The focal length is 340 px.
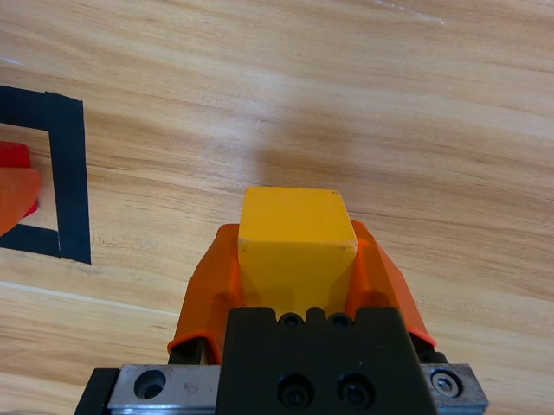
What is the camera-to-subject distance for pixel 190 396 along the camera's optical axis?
0.073m

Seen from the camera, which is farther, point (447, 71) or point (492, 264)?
point (492, 264)

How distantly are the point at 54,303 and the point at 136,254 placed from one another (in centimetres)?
7.8

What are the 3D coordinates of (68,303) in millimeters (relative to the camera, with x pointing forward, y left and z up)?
(232, 144, -61)

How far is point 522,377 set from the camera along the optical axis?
23.6 centimetres

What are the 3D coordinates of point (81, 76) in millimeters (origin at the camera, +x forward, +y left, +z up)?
(170, 99, 70)

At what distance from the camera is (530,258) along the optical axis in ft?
0.647

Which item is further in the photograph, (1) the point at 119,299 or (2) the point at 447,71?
(1) the point at 119,299

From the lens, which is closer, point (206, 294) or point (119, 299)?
point (206, 294)

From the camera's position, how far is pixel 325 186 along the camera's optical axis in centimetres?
18.6

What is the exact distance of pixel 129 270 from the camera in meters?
0.217

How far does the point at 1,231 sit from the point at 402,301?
18.6 centimetres

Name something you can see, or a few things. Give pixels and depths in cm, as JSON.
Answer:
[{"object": "yellow cube", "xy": [294, 237], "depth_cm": 11.3}]

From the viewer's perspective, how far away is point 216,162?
184 mm

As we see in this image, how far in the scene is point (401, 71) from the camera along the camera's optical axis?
16.0 centimetres

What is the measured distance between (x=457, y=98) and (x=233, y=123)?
0.111 meters

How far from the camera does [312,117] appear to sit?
171 millimetres

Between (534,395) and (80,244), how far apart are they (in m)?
0.330
